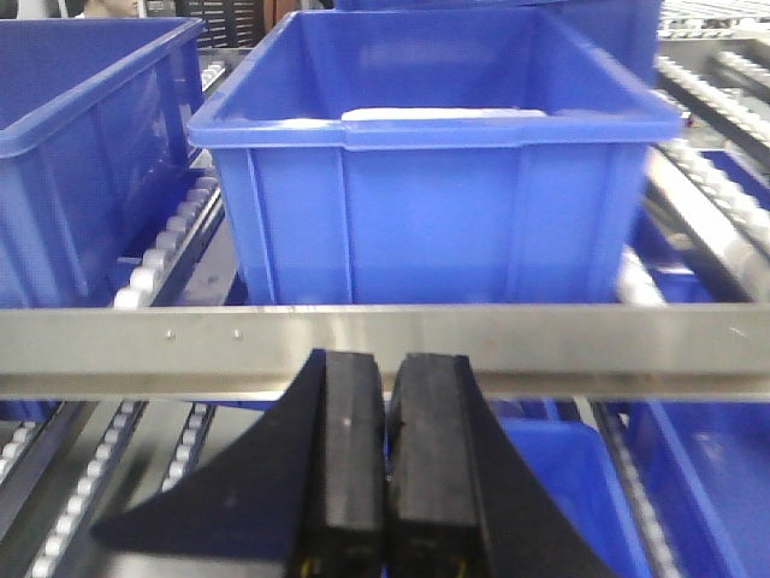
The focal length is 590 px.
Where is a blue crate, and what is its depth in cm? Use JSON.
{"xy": [507, 205], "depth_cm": 46.7}
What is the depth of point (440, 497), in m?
0.082
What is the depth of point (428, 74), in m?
0.882
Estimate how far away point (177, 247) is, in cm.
64.9
